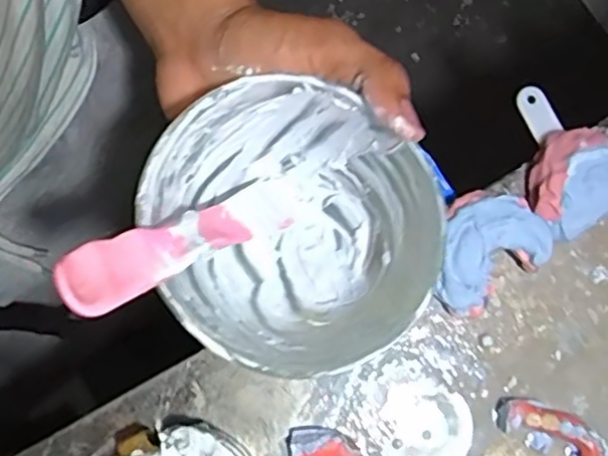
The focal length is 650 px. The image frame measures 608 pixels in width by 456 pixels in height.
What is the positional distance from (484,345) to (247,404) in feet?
0.492

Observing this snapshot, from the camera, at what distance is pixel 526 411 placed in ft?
1.249

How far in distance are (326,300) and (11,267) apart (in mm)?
234

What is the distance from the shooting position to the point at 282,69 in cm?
29.5

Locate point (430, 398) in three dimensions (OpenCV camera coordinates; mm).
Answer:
(77, 103, 392)

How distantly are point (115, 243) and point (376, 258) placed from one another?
136 mm

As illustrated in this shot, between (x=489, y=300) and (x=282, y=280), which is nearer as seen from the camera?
(x=282, y=280)

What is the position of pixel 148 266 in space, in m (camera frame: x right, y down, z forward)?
(-0.062, 0.015, 0.264)

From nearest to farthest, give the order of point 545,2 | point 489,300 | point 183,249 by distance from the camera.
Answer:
point 183,249 < point 489,300 < point 545,2

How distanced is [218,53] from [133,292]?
0.122 metres

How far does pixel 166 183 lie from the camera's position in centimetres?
29.8

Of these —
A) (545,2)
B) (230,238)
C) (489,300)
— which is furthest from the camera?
(545,2)

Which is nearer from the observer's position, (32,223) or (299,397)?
(299,397)

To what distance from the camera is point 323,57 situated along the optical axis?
294 mm

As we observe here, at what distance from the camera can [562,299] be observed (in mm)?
402

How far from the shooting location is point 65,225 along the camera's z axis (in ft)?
1.564

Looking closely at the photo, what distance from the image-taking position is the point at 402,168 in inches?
11.84

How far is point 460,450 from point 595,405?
0.286 ft

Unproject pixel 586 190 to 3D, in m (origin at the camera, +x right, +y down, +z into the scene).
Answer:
(0.170, -0.023, 0.386)

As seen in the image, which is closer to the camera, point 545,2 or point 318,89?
point 318,89

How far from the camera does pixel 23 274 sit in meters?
0.466

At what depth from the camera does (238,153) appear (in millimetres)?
331

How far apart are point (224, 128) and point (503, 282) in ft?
0.671
